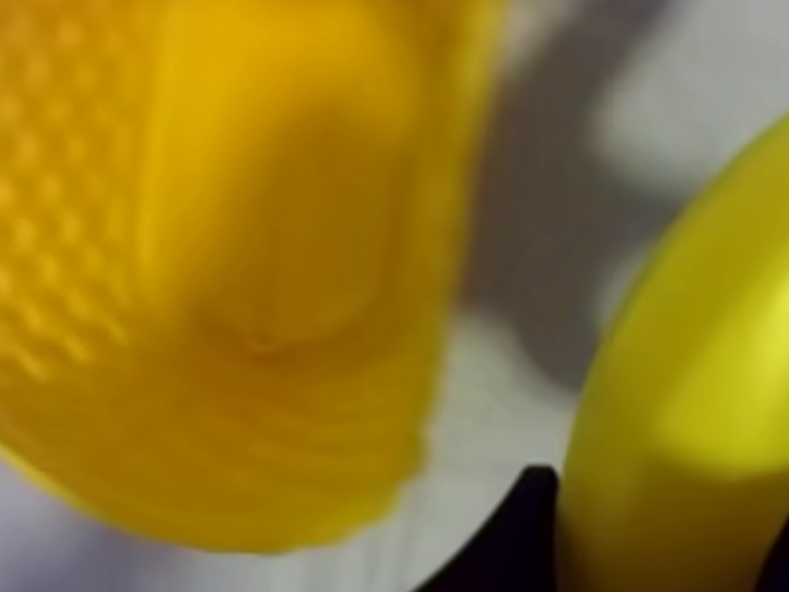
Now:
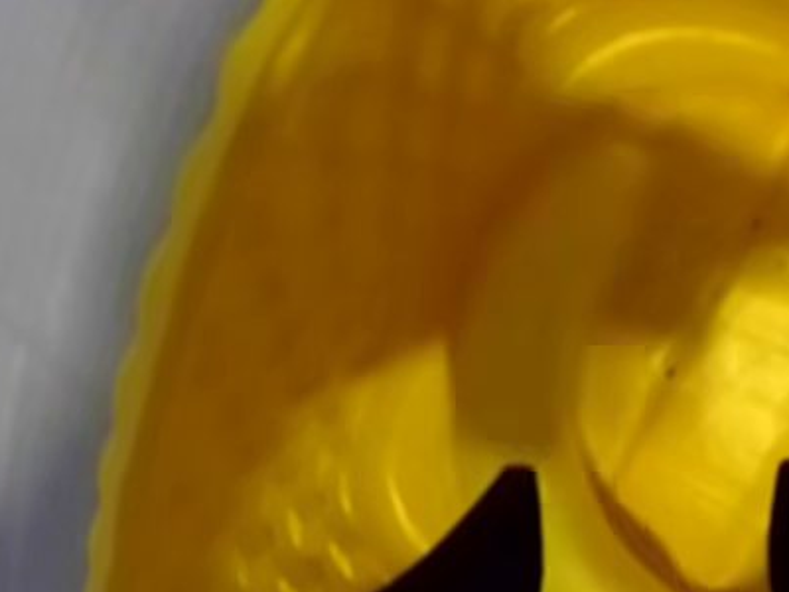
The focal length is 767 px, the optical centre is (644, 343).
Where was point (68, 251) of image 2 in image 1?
out of view
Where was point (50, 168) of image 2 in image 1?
out of view
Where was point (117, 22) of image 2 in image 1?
out of view
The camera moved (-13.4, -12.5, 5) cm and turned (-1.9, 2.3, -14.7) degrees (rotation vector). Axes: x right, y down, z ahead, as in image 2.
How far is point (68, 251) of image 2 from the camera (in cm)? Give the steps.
In image 1: out of view, so can't triangulate
Estimated depth: about 19.4 cm
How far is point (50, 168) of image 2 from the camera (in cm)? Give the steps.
In image 1: out of view, so can't triangulate
Estimated depth: about 18.6 cm
